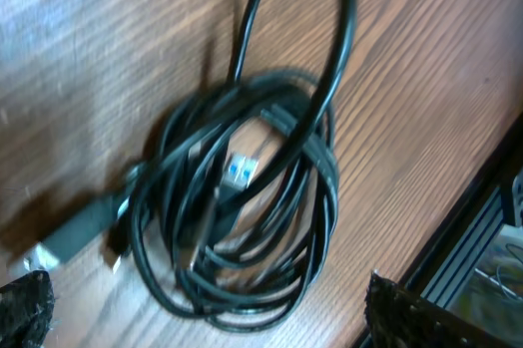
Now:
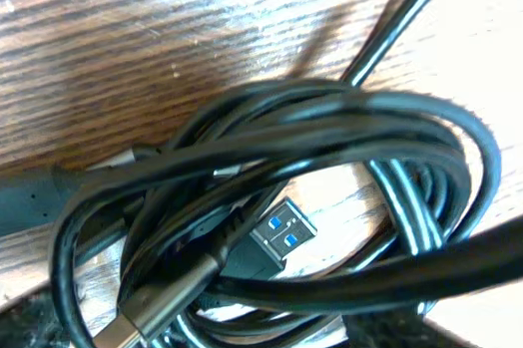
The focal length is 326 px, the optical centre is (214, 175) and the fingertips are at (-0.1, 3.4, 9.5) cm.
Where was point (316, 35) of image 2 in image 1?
[205, 56]
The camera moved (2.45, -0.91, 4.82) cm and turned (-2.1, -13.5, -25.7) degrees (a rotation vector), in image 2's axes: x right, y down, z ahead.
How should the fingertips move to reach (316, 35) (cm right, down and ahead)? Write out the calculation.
Same point in image 1: (205, 56)
Lens distortion: small
With the camera's turn undone = (205, 56) rotated by (2.1, 13.5, 25.7) degrees = (340, 63)
Parallax in y = 63 − 35 = 28 px
Pixels from centre = 63 − 175 = -112 px
Depth = (focal length × move down − pixels from centre × move ahead) / parallax = (326 × (-0.91) − (-112) × 4.82) / 28 = (-296.66 − (-539.84)) / 28 = 243.18 / 28 = 8.7 cm
Right of the camera = (x − centre x) × depth / focal length = (316 − 214) × 8.7 / 326 = 2.7 cm
Down from the camera = (y − centre y) × depth / focal length = (35 − 175) × 8.7 / 326 = -3.7 cm
From the fingertips = (right, down, depth) − fingertips = (2.7, -3.7, 8.7) − (-0.1, 3.4, 9.5) = (2.8, -7.1, -0.8) cm
Between the fingers? no
